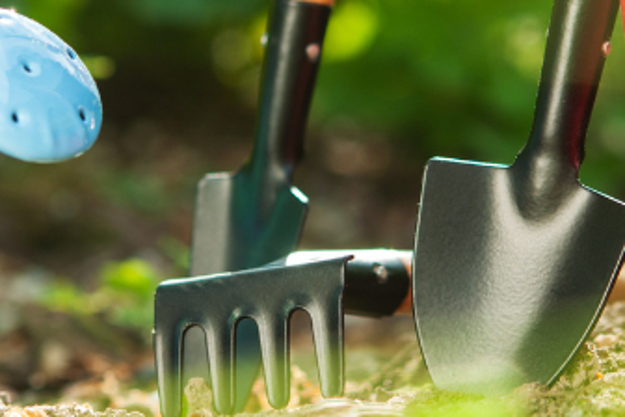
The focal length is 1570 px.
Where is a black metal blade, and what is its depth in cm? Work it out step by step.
Pixel: (510, 274)
Opposite edges: (451, 388), (571, 170)
Span in the image = √((571 - 451)² + (388 - 170)²) = 249 px
Actual span ≈ 4.9 cm
Distance from the camera = focal length · actual span / span in the image = 1570 · 4.9 / 249 = 30.9 cm
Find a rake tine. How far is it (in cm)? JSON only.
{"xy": [168, 358], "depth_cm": 31.3}
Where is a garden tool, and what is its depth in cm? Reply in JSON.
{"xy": [322, 304], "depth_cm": 30.5}
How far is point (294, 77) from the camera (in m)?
0.370
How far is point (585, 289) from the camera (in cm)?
30.5
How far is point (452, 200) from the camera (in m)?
0.320
